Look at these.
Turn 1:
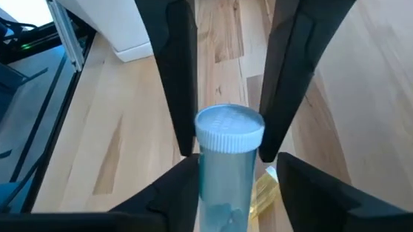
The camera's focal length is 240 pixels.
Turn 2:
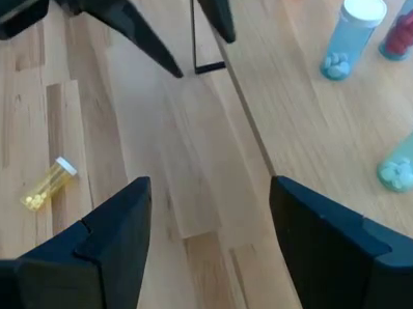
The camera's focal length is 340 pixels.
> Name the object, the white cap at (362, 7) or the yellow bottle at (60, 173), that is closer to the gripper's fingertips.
the white cap
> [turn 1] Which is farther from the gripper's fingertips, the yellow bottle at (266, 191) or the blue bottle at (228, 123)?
the yellow bottle
